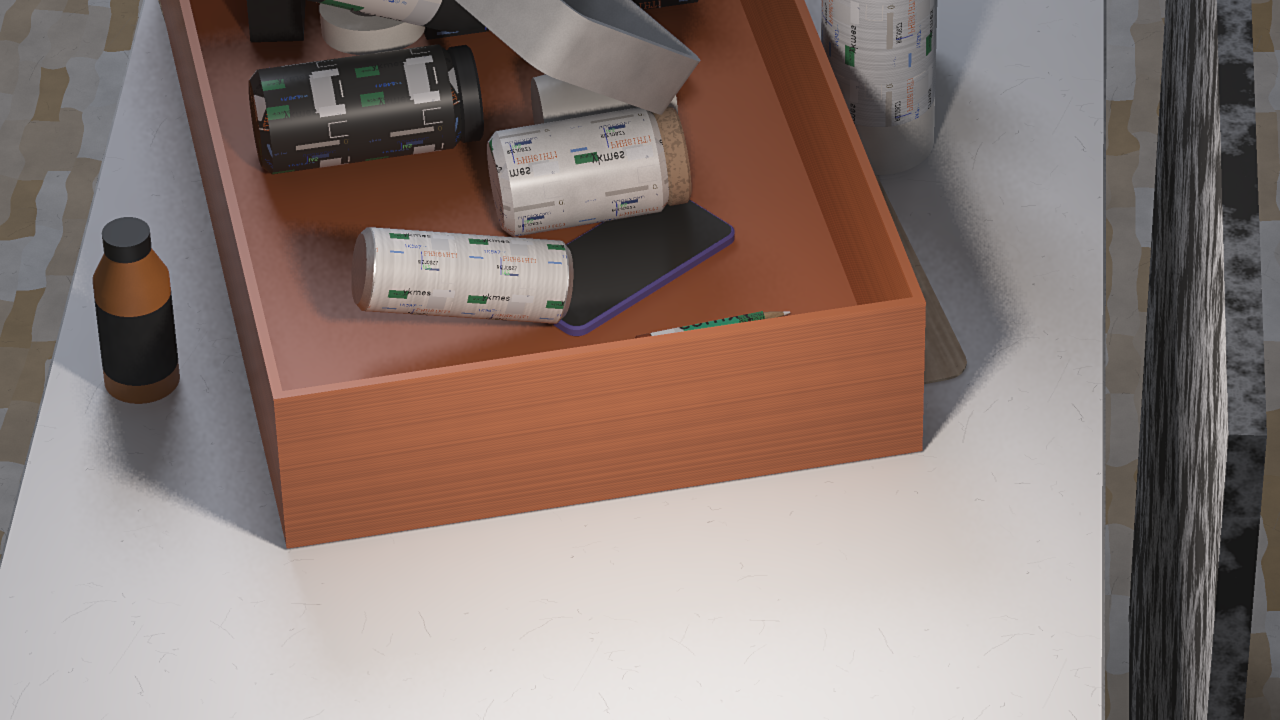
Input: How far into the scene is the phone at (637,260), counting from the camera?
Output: The phone at (637,260) sits about 3.21 meters away.
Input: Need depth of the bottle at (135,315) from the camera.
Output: It's about 3.08 meters away.
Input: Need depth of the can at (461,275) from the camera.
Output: Depth: 3.11 meters.
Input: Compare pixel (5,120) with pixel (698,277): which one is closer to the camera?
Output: That would be pixel (698,277).
